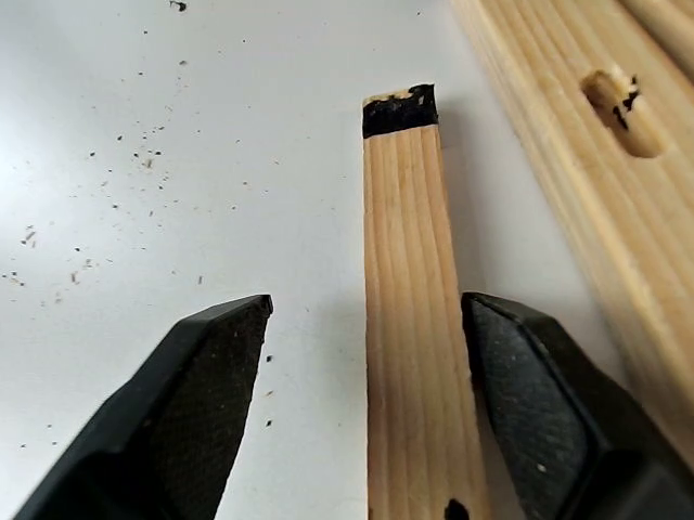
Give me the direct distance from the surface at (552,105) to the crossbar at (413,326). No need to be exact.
8 centimetres
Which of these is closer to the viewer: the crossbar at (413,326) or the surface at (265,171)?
The crossbar at (413,326)
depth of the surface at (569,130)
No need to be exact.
10 centimetres
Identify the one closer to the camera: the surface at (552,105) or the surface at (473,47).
The surface at (552,105)
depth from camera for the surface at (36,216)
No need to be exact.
15 centimetres
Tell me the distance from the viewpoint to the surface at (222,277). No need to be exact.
12 centimetres
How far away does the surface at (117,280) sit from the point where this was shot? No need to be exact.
13 centimetres
